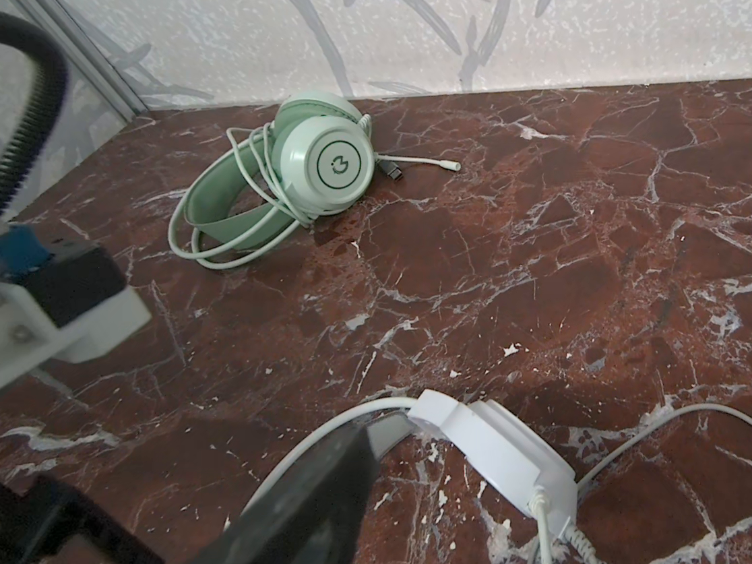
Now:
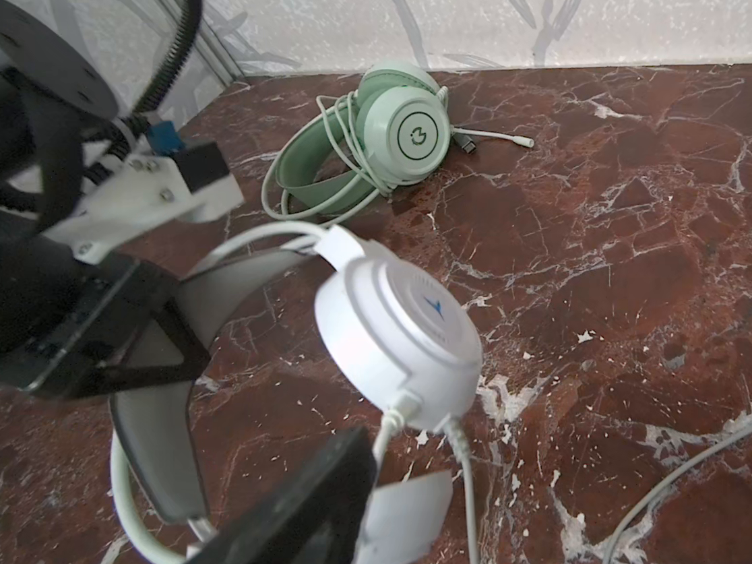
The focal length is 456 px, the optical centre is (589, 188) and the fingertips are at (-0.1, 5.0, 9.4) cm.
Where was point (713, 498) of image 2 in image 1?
[631, 488]
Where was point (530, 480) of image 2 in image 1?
[457, 494]
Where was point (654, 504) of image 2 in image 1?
[576, 501]
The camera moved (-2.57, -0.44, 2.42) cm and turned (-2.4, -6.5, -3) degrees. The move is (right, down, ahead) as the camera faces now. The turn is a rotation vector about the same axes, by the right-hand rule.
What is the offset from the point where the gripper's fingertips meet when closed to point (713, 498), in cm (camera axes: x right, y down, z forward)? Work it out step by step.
Match in image 1: (631, 488)
Lens distortion: small
With the camera's turn undone = (631, 488) rotated by (2.4, 6.5, 3) degrees = (667, 469)
Shift in x = 667 - 713 = -46 px
Pixels from centre = 667 - 589 = 78 px
Depth = (focal length * move right - pixels from centre * move ahead) / shift = (456 * (-2.57) - 78 * 2.42) / (-46) = (-1171.92 - 188.76) / (-46) = -1360.68 / (-46) = 29.6 cm
Right of the camera ≈ 8.1 cm
Down from the camera ≈ 18.9 cm
Offset = (right, down, depth) - fingertips = (8.1, 18.9, 29.6) - (-0.1, 5.0, 9.4) = (8.2, 13.9, 20.2) cm
Is that point where the fingertips would close? no
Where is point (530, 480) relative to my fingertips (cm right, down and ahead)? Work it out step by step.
Match in image 1: (457, 494)
Lens distortion: small
With the camera's turn undone = (457, 494) rotated by (2.4, 6.5, 3) degrees = (500, 454)
Shift in x = 500 - 530 = -30 px
Pixels from centre = 500 - 589 = -89 px
Depth = (focal length * move right - pixels from centre * move ahead) / shift = (456 * (-2.57) - (-89) * 2.42) / (-30) = (-1171.92 - (-215.38)) / (-30) = -956.54 / (-30) = 31.9 cm
Right of the camera ≈ -4.1 cm
Down from the camera ≈ 19.1 cm
Offset = (right, down, depth) - fingertips = (-4.1, 19.1, 31.9) - (-0.1, 5.0, 9.4) = (-4.0, 14.1, 22.5) cm
Is that point where the fingertips would close? no
